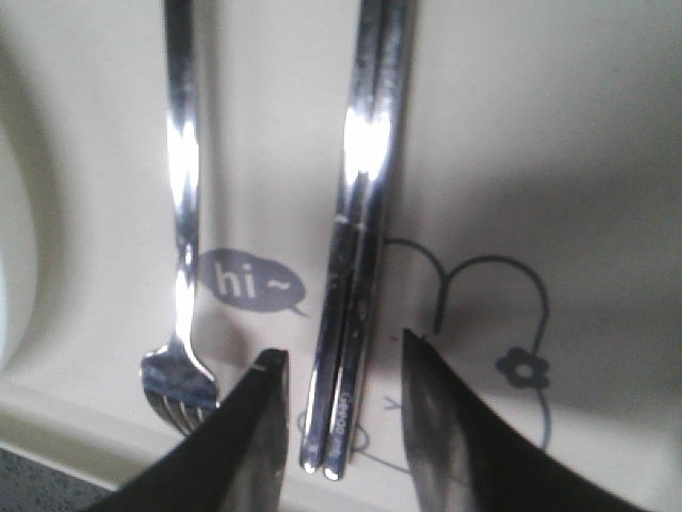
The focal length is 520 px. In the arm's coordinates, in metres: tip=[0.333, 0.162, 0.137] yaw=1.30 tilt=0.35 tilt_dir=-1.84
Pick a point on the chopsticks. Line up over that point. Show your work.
Chopsticks: pixel (357, 235)
Where the gripper would land: (375, 343)
Gap right in the image ≈ -0.004 m
Gap up in the image ≈ 0.029 m
Image right, in the arm's axes = (cos(yaw), sin(yaw)) = (cos(1.30), sin(1.30)) = (0.267, 0.964)
Image up, in the arm's axes = (-sin(yaw), cos(yaw)) = (-0.964, 0.267)
Move = gap right × image right + gap up × image up = -0.004 × (0.267, 0.964) + 0.029 × (-0.964, 0.267) = (-0.029, 0.004) m
New position = tip + move = (0.333, 0.162) + (-0.029, 0.004) = (0.304, 0.166) m
Distance to move = √((-0.029)² + 0.004²) = 0.029 m
Lined up to begin with (within 0.02 m)? 0.029 ≥ 0.02, so no
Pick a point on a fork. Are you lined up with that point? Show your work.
Fork: pixel (181, 213)
Where the gripper would land: (375, 343)
Gap right in the image ≈ -0.050 m
Gap up in the image ≈ 0.032 m
Image right, in the arm's axes = (cos(yaw), sin(yaw)) = (cos(1.30), sin(1.30)) = (0.267, 0.964)
Image up, in the arm's axes = (-sin(yaw), cos(yaw)) = (-0.964, 0.267)
Move = gap right × image right + gap up × image up = -0.050 × (0.267, 0.964) + 0.032 × (-0.964, 0.267) = (-0.044, -0.040) m
New position = tip + move = (0.333, 0.162) + (-0.044, -0.040) = (0.289, 0.122) m
Distance to move = √((-0.044)² + (-0.040)²) = 0.059 m
Lined up (within 0.02 m)? 0.059 ≥ 0.02, so no
